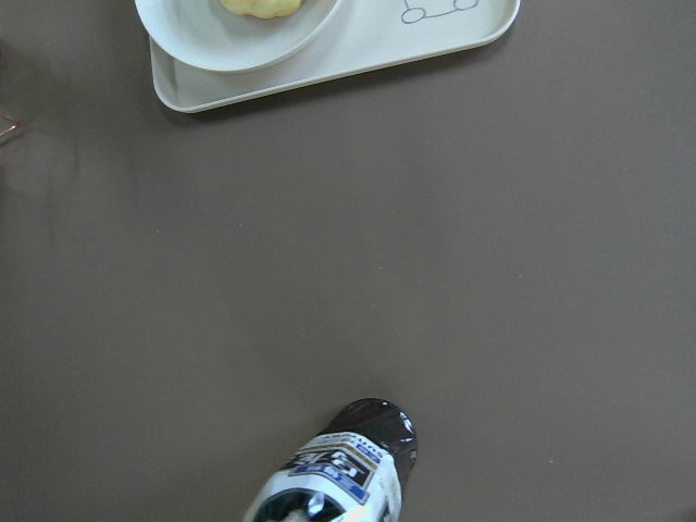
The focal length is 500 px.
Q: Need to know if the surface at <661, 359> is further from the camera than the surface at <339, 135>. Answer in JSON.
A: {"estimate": false}
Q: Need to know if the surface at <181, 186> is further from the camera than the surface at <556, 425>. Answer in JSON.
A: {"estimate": true}
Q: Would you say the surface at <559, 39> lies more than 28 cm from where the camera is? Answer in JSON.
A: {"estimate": true}
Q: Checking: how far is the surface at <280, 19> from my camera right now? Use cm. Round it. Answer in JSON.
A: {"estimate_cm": 42}
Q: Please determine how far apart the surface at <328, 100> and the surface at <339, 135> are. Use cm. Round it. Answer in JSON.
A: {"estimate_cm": 3}
